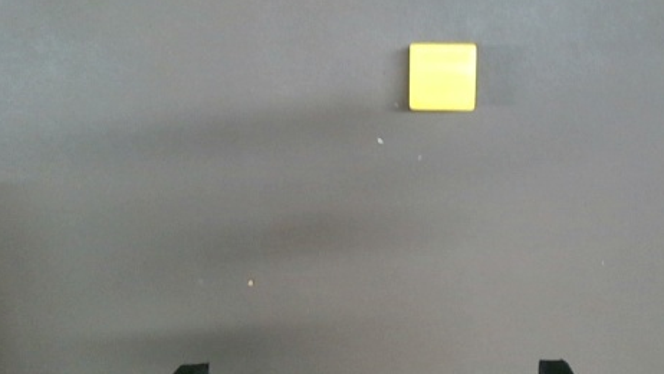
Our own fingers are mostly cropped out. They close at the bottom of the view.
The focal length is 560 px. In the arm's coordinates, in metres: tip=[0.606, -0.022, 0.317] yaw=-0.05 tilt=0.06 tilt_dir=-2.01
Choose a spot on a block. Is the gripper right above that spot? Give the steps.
Block: pixel (441, 76)
Spot straight below the gripper: (403, 176)
Gap right in the picture ≈ 0.031 m
Gap up in the picture ≈ 0.085 m
Picture right, in the arm's axes = (cos(yaw), sin(yaw)) = (cos(-0.05), sin(-0.05)) = (0.999, -0.050)
Picture up, in the arm's axes = (-sin(yaw), cos(yaw)) = (0.050, 0.999)
Move = gap right · picture right + gap up · picture up = 0.031 · (0.999, -0.050) + 0.085 · (0.050, 0.999) = (0.035, 0.083) m
Target = tip + move = (0.606, -0.022) + (0.035, 0.083) = (0.641, 0.061) m
Length of the move = √(0.035² + 0.083²) = 0.090 m
Lined up (within 0.02 m)? 0.090 ≥ 0.02, so no
